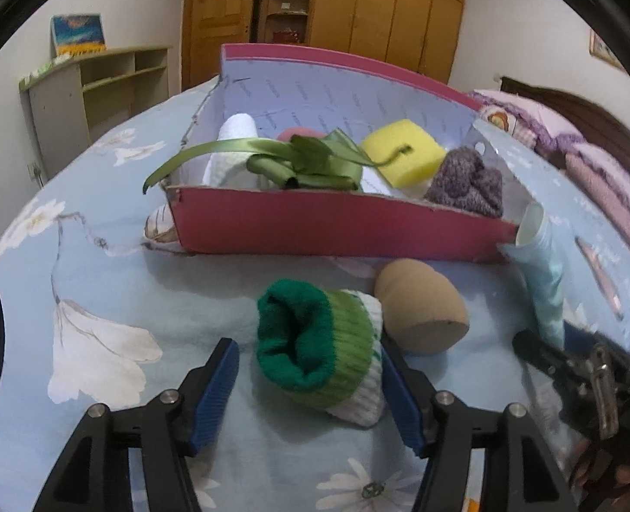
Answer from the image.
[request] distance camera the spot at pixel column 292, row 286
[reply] 3.6 in.
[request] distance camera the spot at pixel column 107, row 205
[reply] 5.7 in.
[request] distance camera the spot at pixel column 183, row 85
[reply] 97.7 in.
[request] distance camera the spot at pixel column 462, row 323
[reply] 4.0 in.
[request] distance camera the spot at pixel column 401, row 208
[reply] 4.9 in.
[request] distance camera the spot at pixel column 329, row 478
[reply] 3.0 in.
